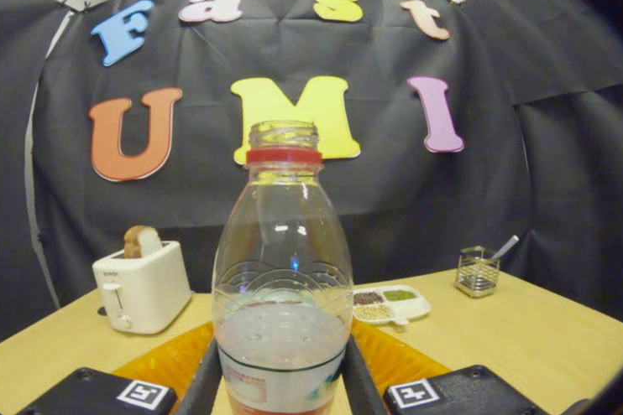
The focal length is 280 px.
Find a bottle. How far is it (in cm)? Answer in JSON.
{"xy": [281, 269], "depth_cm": 9.5}
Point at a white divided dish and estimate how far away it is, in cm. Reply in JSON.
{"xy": [408, 309], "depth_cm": 45.0}
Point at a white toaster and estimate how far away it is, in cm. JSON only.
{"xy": [143, 284], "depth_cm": 42.1}
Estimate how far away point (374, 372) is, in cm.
8.7
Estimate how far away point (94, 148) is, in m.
0.684
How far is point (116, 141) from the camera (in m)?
0.690
